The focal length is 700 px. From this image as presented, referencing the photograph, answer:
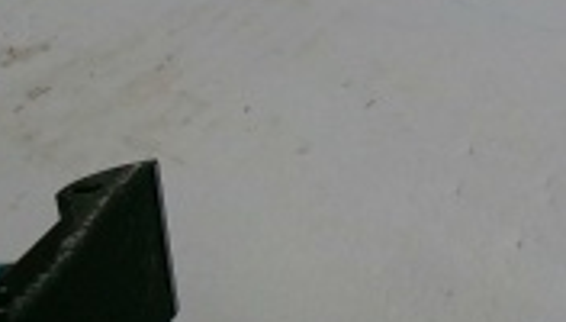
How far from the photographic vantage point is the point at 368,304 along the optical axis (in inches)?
7.41

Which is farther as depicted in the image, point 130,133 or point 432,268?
point 130,133

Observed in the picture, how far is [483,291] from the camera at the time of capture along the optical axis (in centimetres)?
18.5

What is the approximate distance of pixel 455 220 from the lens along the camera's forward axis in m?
0.206

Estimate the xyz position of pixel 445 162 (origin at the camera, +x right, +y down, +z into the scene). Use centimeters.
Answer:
(5.3, 0.1, 22.5)

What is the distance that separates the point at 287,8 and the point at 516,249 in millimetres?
156

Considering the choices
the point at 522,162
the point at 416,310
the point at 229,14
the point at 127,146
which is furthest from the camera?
the point at 229,14

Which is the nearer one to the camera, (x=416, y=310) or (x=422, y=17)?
(x=416, y=310)

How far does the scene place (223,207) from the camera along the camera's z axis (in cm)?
22.4

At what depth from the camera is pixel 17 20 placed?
0.325m

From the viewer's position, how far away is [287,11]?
11.99 inches

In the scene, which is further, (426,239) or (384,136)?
(384,136)

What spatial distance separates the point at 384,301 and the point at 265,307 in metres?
0.033

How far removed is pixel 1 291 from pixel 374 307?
0.418 ft

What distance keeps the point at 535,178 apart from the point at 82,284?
166 millimetres

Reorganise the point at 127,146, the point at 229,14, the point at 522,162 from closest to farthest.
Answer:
the point at 522,162 → the point at 127,146 → the point at 229,14

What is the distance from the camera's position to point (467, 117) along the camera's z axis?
23.9 centimetres

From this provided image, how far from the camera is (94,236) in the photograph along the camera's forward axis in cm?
8.8

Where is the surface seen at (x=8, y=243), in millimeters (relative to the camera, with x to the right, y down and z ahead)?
(-83, 26, 226)

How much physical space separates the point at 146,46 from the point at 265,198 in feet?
0.344

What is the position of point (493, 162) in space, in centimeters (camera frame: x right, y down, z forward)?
(6.9, 0.0, 22.2)

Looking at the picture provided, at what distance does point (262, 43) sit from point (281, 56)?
0.52 inches

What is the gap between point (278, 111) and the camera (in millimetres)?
256
